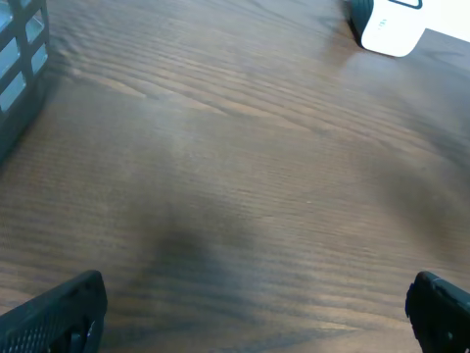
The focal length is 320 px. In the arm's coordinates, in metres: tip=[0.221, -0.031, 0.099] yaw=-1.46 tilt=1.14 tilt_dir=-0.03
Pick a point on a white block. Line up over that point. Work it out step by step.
White block: pixel (389, 25)
Going straight down, the gripper lands at: (194, 349)
Offset right in the picture ≈ 0.205 m
Offset up in the picture ≈ 0.394 m
Picture right, in the arm's axes = (cos(yaw), sin(yaw)) = (cos(-1.46), sin(-1.46)) = (0.111, -0.994)
Picture up, in the arm's axes = (-sin(yaw), cos(yaw)) = (0.994, 0.111)
Move = offset right · picture right + offset up · picture up = 0.205 · (0.111, -0.994) + 0.394 · (0.994, 0.111) = (0.414, -0.160) m
Goal = tip + move = (0.221, -0.031) + (0.414, -0.160) = (0.635, -0.191) m
Distance to move = √(0.414² + (-0.160)²) = 0.444 m
Lined up before moving (within 0.02 m)? 0.444 ≥ 0.02, so no
